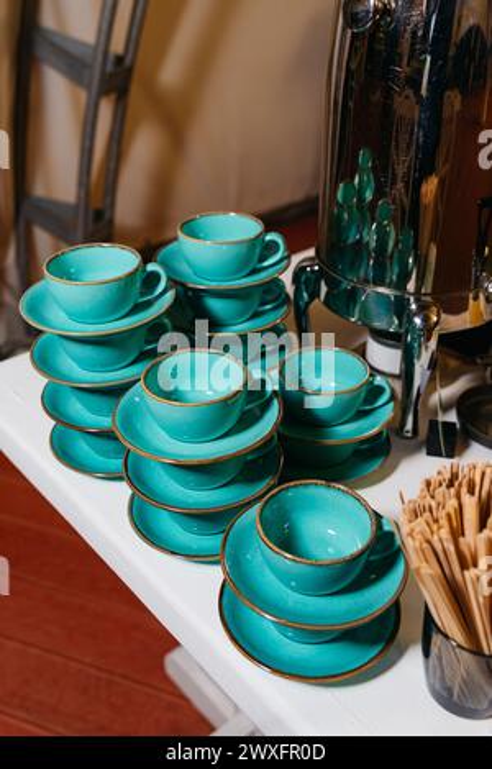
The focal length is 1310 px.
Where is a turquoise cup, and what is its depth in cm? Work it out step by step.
Position in the image: (102, 281)
Opposite edges: (46, 279), (166, 281)
Size in the image = √((166 − 46)² + (281 − 279)²) = 120 px
True size ≈ 11.6 cm
Distance = focal length × true size / size in the image = 1310 × 11.6 / 120 = 126.6 cm
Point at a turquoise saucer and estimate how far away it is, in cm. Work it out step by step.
Position in the image: (310, 607)
Opposite edges: (223, 571), (400, 594)
Size in the image = √((400 − 223)² + (594 − 571)²) = 178 px
True size ≈ 14.6 cm
Distance = focal length × true size / size in the image = 1310 × 14.6 / 178 = 107.4 cm
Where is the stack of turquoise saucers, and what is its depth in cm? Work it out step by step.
Position in the image: (94, 345)
Opposite edges: (79, 471), (105, 245)
Size in the image = √((105 − 79)² + (471 − 245)²) = 227 px
True size ≈ 22.2 cm
Distance = focal length × true size / size in the image = 1310 × 22.2 / 227 = 128.1 cm
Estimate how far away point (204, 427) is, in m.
1.135
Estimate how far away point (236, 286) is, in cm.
132.4
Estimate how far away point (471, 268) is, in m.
1.300
